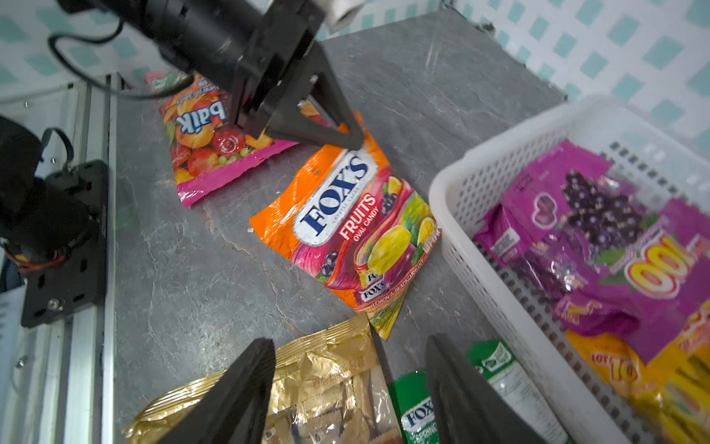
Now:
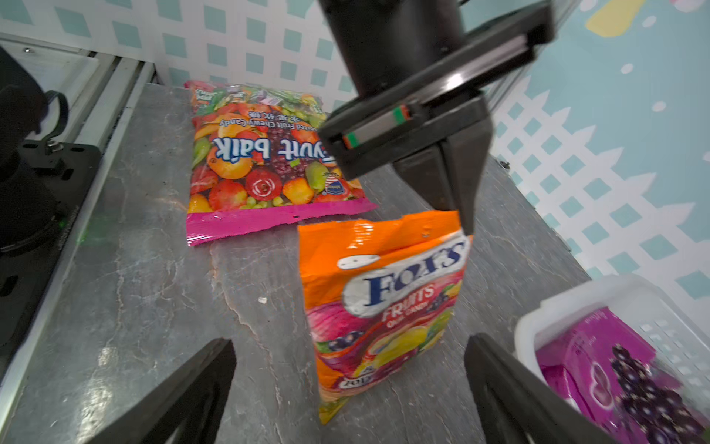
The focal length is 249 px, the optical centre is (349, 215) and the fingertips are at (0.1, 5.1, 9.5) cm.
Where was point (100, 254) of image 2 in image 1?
[130, 232]
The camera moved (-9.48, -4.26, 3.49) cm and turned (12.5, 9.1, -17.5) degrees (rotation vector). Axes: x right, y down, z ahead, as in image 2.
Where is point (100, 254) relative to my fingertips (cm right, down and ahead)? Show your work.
In image 1: (130, 232)
Lens distortion: small
With the camera's turn undone = (130, 232) rotated by (-12.5, -9.1, 17.5) degrees = (43, 208)
Disparity in x = 43 - 100 = -57 px
Pixels from centre = 43 - 349 = -306 px
Depth = (focal length * move right - pixels from centre * move ahead) / disparity = (249 * (-9.48) - (-306) * 3.49) / (-57) = (-2360.52 - (-1067.94)) / (-57) = -1292.58 / (-57) = 22.7 cm
Right of the camera: about -22.8 cm
Down from the camera: about 3.3 cm
From the fingertips = (right, down, depth) - fingertips = (-22.8, 3.3, 22.7) - (0.1, 5.1, 9.5) = (-22.9, -1.8, 13.2) cm
Between the fingers? no
